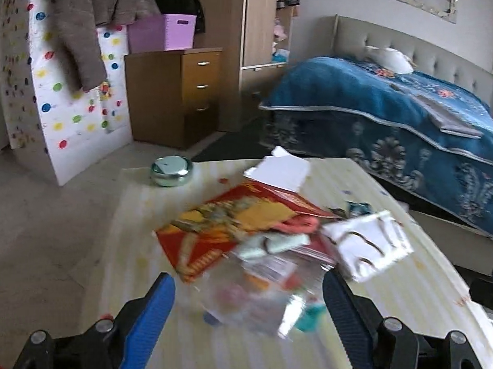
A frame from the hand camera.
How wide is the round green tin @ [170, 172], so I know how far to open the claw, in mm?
That'd be about 61 mm.
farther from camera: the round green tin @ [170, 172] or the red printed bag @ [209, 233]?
The round green tin is more distant.
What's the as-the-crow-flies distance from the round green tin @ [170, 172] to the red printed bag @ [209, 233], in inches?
It comes to 6.4 in.
